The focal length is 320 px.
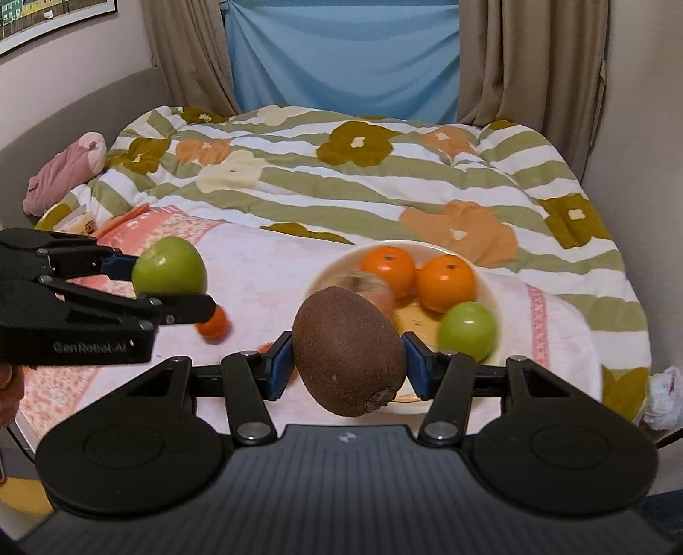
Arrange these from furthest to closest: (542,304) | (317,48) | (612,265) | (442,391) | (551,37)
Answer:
1. (317,48)
2. (551,37)
3. (612,265)
4. (542,304)
5. (442,391)

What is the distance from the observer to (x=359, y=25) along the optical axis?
114.6 cm

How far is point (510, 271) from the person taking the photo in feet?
2.00

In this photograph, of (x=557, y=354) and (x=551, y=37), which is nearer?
(x=557, y=354)

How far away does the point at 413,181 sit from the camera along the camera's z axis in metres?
0.81

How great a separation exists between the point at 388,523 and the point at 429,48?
1532 mm

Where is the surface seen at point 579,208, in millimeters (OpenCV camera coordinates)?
(646, -158, 703)

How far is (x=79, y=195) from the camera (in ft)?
2.60

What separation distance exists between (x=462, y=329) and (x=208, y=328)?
240 millimetres

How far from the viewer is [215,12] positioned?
1078 millimetres

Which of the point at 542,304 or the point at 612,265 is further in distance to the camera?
the point at 612,265

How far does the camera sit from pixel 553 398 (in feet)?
0.20

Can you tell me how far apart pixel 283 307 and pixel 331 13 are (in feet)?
4.73

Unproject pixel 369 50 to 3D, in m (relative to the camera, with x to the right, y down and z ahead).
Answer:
(0.105, -0.981, 1.219)

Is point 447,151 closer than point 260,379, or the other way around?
point 260,379

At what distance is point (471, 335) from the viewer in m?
0.25

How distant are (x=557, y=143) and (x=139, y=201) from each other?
166.5 cm

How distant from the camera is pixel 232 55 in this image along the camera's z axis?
4.419 feet

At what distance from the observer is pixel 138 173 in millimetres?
935

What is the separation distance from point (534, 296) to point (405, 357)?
0.28m

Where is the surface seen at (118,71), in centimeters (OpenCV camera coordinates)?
(-114.5, -97.6, 106.5)

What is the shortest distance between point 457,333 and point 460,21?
1220 mm

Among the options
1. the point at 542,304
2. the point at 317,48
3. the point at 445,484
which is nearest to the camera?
the point at 445,484
